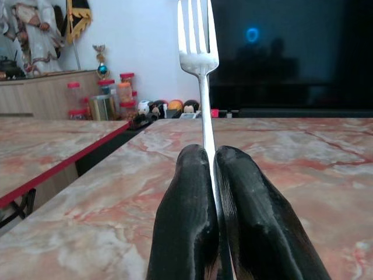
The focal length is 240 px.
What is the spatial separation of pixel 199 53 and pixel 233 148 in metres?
0.063

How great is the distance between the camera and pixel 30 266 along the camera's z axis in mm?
279

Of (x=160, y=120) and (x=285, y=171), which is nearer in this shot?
(x=285, y=171)

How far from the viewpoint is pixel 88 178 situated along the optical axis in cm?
48.1

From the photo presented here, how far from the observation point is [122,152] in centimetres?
60.5

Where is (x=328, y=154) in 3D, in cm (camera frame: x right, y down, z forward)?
(30.1, 3.3, 50.3)

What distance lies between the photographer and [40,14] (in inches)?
57.70

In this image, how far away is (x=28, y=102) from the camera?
1.187 meters

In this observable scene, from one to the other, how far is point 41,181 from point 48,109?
915mm

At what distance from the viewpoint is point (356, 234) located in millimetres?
289

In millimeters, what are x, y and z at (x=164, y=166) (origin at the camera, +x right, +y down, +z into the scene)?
(-48, 59, 510)

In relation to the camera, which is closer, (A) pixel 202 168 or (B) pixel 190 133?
(A) pixel 202 168

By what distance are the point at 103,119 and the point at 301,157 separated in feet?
3.829

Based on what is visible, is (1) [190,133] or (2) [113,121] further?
(2) [113,121]

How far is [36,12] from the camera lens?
1.454 meters

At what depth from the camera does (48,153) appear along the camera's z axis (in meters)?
0.636

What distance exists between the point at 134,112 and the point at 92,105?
0.260 m
